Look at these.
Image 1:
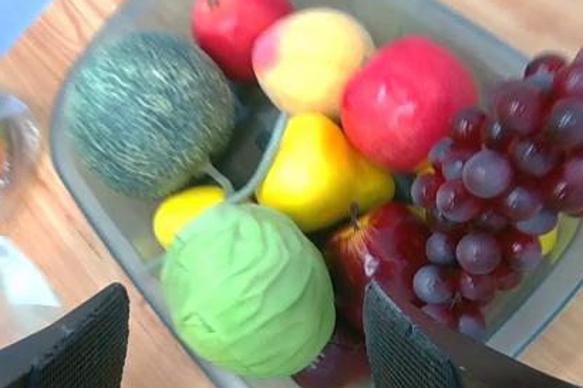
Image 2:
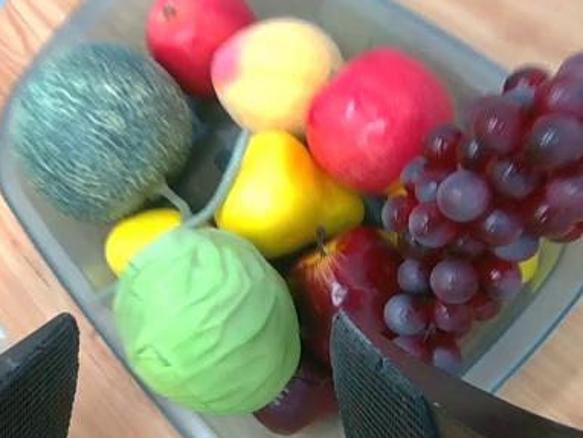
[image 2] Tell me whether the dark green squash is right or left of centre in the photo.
left
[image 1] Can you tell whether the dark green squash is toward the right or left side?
left
